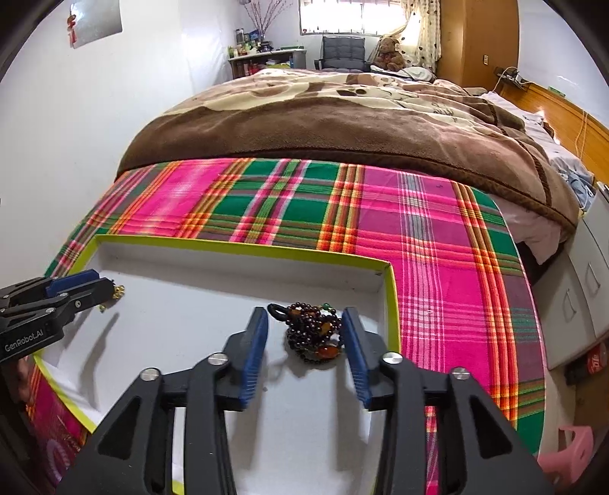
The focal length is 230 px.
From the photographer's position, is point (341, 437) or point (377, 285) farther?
point (377, 285)

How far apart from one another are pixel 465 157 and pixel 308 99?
0.494 m

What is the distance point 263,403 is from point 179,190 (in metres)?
0.262

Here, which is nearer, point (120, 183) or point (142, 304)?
point (142, 304)

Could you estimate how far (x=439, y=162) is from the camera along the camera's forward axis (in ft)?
1.531

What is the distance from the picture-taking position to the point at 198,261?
0.164 m

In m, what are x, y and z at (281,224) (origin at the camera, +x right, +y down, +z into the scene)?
(-0.019, -0.027, 0.205)

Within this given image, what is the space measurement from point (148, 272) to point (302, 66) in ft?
8.743

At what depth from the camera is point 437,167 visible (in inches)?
18.43

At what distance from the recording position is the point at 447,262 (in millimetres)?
168

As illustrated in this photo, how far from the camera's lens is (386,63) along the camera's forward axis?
5.408 ft

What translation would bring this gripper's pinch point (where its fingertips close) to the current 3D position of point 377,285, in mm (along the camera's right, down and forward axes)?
(45, -18, 11)

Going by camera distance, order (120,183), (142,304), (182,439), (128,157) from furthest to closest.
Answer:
1. (128,157)
2. (120,183)
3. (142,304)
4. (182,439)

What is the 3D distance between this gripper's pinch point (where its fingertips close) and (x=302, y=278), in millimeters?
32

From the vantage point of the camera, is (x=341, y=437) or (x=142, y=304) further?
(x=142, y=304)

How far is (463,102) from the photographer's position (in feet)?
2.391

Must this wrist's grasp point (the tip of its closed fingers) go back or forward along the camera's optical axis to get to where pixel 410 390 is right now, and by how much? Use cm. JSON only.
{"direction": "back", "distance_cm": 7.0}

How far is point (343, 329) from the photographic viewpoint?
0.371ft

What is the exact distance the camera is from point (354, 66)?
5.666 feet

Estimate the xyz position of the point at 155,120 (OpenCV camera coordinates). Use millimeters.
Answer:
(-545, -497, 631)

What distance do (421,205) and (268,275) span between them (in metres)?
0.167

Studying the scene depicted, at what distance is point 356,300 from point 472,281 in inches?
4.02

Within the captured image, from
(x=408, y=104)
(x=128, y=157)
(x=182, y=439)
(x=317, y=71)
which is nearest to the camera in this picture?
(x=182, y=439)

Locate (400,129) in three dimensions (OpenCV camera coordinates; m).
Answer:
(0.258, -0.331, 0.514)

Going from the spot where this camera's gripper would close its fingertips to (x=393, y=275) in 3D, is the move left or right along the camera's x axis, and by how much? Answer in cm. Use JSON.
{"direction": "right", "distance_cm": 5.0}

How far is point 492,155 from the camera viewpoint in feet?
1.494

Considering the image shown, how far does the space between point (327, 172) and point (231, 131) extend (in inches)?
17.43
